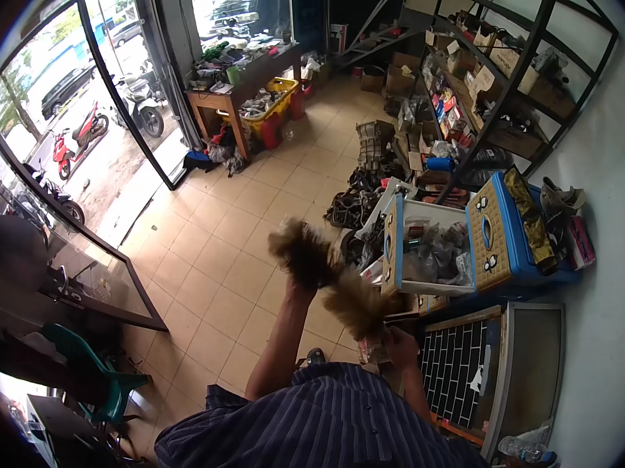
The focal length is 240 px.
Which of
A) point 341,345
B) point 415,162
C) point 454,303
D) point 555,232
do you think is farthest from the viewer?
point 415,162

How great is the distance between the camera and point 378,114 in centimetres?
262.1

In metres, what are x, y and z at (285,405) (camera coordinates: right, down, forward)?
(-0.043, 0.242, 0.274)

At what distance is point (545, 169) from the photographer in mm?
786

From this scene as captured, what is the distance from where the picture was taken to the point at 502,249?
0.60 metres

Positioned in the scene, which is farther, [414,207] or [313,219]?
[313,219]

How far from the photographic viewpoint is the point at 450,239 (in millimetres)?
979

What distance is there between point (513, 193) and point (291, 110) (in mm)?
2501

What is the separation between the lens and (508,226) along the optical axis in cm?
57.7

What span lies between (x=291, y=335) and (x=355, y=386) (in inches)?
6.81

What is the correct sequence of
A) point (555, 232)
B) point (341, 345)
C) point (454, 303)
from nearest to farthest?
1. point (555, 232)
2. point (454, 303)
3. point (341, 345)

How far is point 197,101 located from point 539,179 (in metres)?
2.59

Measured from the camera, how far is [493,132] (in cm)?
77.5

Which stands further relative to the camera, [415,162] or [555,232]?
[415,162]

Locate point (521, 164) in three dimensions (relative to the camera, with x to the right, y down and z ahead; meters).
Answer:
(1.314, -0.444, 1.039)

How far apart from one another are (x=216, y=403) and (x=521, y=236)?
2.934 ft

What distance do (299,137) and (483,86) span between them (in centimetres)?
211.8

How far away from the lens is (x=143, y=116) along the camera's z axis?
306.0 centimetres

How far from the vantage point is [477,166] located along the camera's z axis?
111.4 centimetres

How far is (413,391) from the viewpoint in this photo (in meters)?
0.42

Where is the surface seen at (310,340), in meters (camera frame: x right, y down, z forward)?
(-0.020, 0.682, 1.434)

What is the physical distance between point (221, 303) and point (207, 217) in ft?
2.66
